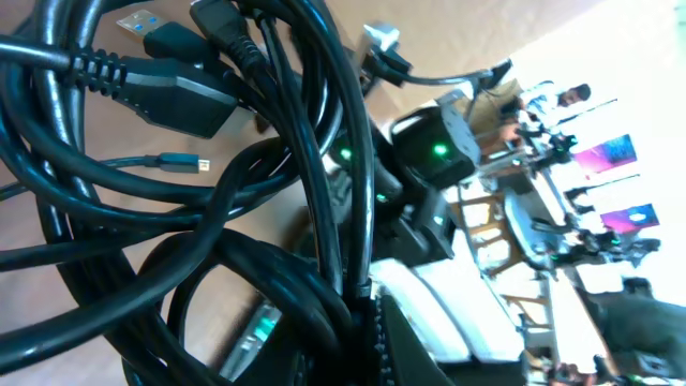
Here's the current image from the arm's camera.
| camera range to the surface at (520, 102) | 265.3 centimeters |
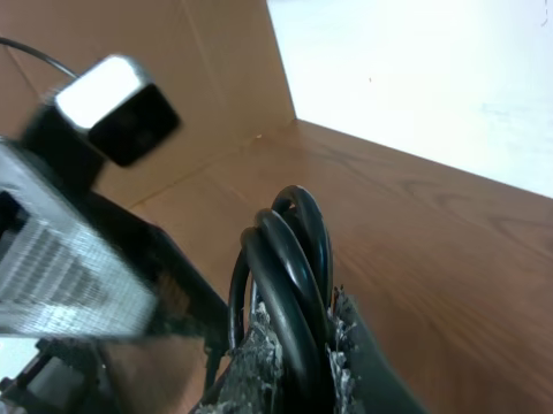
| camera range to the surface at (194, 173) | 110.1 centimeters |
